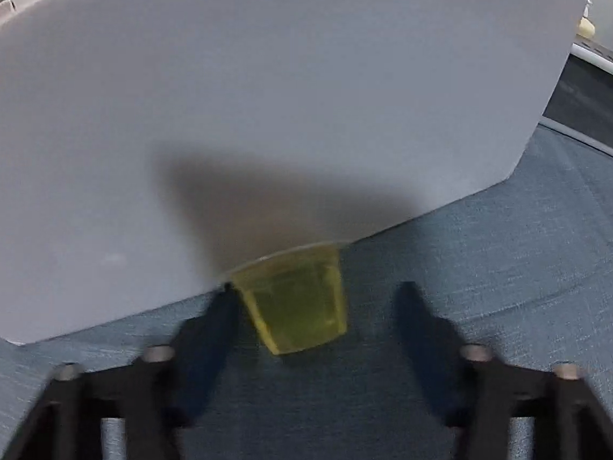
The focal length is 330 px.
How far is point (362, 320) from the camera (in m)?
0.117
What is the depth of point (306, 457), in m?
0.085
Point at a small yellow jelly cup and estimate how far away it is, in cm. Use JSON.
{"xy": [292, 292], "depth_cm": 9.9}
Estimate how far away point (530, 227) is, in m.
0.141
